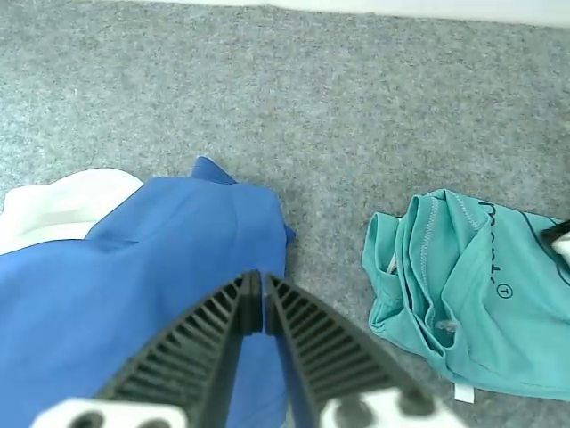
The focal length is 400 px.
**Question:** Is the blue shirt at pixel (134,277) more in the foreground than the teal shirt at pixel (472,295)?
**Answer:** yes

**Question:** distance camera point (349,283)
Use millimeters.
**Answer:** 334 mm

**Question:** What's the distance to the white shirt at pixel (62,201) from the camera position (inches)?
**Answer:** 12.2 in

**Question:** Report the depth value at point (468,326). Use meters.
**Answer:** 0.297 m

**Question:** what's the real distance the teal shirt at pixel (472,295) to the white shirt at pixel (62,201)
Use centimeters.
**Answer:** 31.7 cm

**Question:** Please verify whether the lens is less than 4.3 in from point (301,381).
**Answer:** yes

